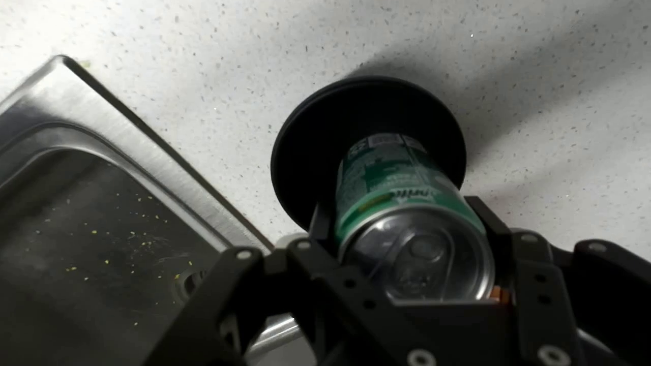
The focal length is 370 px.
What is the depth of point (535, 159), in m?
0.298
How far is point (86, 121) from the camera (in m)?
0.275
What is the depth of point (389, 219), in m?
0.124
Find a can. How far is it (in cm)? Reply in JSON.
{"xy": [410, 232], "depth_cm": 12.5}
